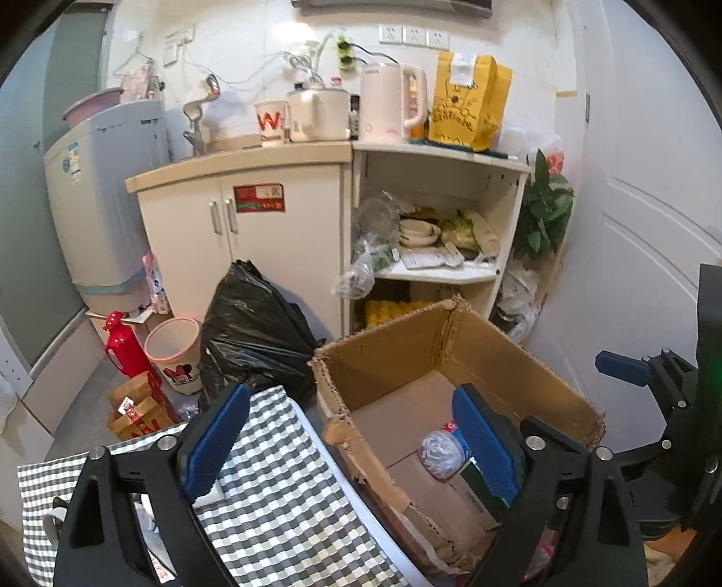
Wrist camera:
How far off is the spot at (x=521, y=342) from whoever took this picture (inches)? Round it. 44
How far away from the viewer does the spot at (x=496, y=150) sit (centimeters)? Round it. 72
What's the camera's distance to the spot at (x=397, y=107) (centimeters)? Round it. 58
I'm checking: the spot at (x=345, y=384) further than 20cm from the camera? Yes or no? yes
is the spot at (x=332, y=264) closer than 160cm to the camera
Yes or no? yes
